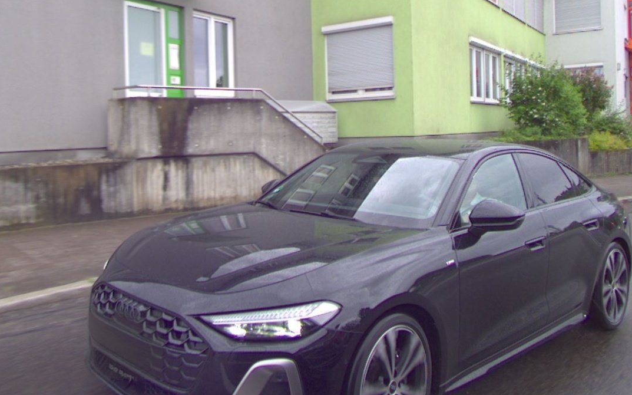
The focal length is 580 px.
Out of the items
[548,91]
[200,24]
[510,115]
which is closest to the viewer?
[200,24]

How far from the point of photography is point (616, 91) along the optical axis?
2599 cm

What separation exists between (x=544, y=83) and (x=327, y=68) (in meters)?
6.87

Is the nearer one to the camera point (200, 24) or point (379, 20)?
point (200, 24)

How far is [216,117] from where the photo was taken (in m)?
9.73

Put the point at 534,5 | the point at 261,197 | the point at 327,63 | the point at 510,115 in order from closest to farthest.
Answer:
the point at 261,197 < the point at 327,63 < the point at 510,115 < the point at 534,5

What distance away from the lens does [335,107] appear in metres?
14.1

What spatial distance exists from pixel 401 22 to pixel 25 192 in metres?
9.34

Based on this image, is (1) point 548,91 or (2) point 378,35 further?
(1) point 548,91

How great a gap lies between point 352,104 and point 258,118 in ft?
15.0

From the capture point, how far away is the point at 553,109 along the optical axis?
17.5 metres

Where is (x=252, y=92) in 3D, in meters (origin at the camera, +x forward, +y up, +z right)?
(12.70, 2.20, -1.40)

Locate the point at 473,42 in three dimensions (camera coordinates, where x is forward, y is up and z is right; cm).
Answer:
(1775, 445, 464)

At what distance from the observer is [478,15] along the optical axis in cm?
1785

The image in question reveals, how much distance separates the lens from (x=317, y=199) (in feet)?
15.7

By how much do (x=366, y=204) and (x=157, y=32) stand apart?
268 inches

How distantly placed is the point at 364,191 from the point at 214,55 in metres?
7.50

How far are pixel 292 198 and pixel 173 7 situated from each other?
7478 millimetres

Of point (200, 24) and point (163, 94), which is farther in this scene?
point (200, 24)

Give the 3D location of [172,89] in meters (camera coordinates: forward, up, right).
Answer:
(10.68, 1.94, -2.70)

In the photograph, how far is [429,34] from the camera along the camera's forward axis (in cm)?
1439

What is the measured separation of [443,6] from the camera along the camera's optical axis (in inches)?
599

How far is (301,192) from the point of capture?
4.53m
